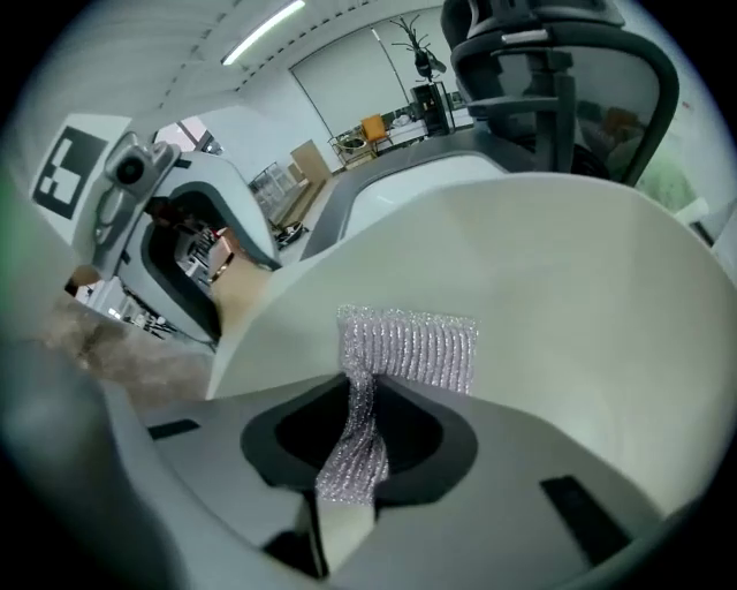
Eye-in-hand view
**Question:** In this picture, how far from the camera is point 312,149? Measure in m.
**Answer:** Approximately 3.047 m.

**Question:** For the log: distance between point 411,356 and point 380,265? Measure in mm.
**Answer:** About 62 mm.

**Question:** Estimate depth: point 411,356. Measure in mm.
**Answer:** Approximately 108 mm.

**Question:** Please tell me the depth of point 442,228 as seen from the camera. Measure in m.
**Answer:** Roughly 0.087 m.

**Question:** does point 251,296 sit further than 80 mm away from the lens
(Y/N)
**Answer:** Y.

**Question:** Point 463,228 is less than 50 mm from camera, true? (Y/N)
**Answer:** N.

